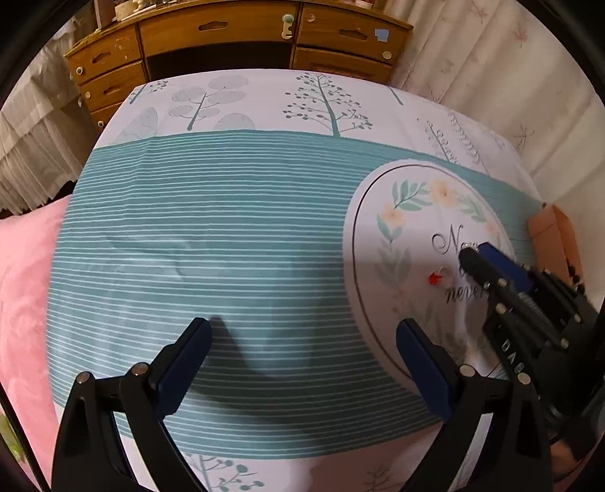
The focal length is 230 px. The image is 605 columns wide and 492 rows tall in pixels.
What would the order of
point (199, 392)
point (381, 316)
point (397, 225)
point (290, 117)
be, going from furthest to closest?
point (290, 117) > point (397, 225) > point (381, 316) > point (199, 392)

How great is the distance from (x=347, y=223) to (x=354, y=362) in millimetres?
88

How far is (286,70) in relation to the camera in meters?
0.217

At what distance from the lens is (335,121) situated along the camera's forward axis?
0.615 feet

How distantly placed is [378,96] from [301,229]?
21.5cm

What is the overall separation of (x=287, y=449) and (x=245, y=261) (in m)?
0.114

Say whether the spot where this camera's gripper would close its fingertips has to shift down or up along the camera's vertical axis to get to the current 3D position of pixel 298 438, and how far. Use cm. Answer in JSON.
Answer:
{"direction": "down", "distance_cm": 6.8}

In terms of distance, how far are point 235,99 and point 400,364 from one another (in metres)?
0.260

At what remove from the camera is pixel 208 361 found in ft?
0.361

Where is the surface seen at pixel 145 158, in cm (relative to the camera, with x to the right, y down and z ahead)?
(-12.8, -8.1, 14.8)

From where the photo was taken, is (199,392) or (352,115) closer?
(199,392)

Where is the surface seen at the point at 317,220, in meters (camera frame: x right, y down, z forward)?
(0.010, -0.023, 0.148)

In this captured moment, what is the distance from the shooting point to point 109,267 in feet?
0.381

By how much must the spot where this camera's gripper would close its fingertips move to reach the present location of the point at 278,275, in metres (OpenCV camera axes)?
(-0.013, -0.024, 0.002)

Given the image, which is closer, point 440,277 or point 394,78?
point 440,277

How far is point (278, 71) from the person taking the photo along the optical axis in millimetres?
214

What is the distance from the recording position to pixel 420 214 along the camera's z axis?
0.539ft

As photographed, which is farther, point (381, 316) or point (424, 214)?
point (424, 214)

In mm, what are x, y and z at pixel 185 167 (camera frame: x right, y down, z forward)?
(-86, -66, 149)

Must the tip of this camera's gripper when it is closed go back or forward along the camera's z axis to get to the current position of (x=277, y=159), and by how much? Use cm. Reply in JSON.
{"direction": "forward", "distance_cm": 3.1}

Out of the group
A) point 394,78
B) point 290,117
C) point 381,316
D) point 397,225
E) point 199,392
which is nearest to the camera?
point 199,392

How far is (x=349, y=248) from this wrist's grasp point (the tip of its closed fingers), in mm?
52

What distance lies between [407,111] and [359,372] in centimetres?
27.9

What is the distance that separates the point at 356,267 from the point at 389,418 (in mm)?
99

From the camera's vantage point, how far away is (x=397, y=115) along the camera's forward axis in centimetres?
21.2

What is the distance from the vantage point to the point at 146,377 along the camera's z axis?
0.060 m

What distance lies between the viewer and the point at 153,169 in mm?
145
